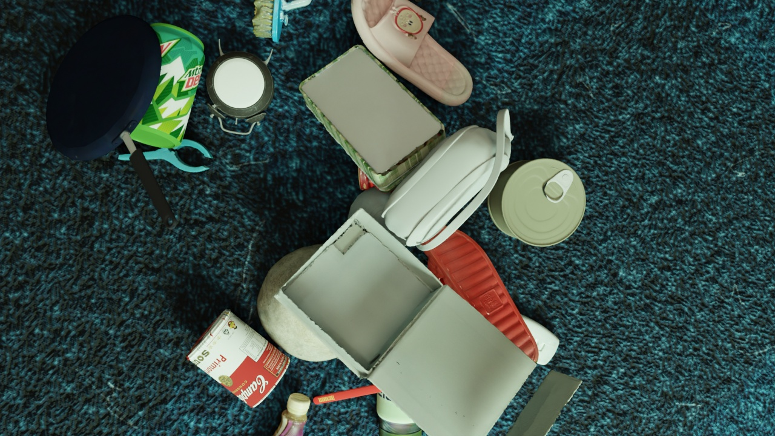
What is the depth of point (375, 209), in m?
0.81
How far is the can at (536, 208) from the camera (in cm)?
83.7
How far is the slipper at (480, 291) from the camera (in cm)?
82.3
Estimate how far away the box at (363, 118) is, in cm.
74.9
